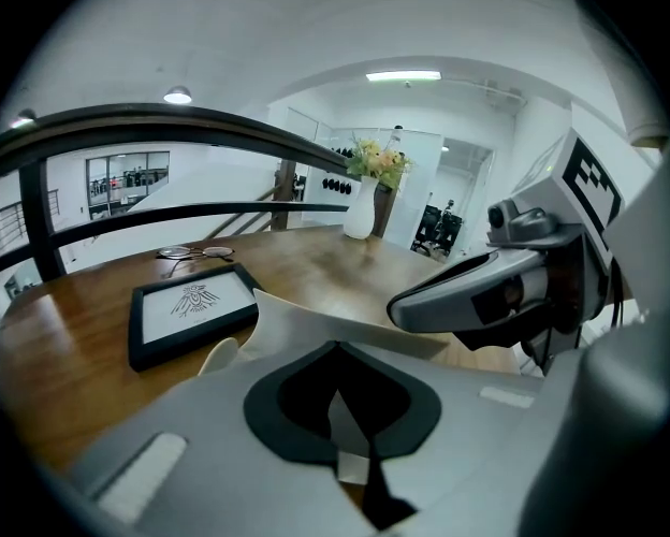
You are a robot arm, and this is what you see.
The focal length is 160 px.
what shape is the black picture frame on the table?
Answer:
It's rectangular.
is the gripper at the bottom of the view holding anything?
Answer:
Nothing that can be seen
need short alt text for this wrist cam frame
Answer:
A robot's wrist camera view of a wooden table with a framed drawing, a pair of glasses and a white vase of flowers.
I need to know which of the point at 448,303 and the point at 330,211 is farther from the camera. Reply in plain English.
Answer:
Between the point at 448,303 and the point at 330,211, the object deeper in the scene is the point at 330,211.
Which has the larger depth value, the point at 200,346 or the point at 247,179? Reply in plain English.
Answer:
Depth comparison of the point at 200,346 and the point at 247,179: the farther is the point at 247,179.
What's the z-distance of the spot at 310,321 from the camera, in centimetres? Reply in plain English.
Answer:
From the look of it, the spot at 310,321 is 13.1 centimeters from the camera.
